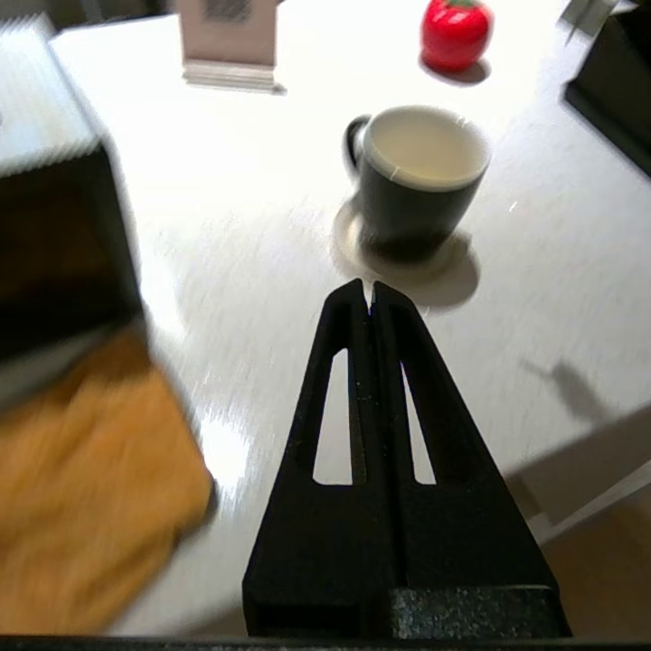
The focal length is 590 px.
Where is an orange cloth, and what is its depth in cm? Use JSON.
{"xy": [41, 503], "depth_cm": 32.0}
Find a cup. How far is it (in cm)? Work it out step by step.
Position in the image: (414, 146)
Endpoints: (409, 105), (434, 251)
Apparent size = √((434 - 409)² + (251 - 105)²) = 148 px
True size ≈ 11.2 cm
Distance = focal length · true size / apparent size = 590 · 11.2 / 148 = 44.6 cm
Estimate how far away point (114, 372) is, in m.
0.40
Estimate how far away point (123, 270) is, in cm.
39.1
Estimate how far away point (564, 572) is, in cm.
123.9
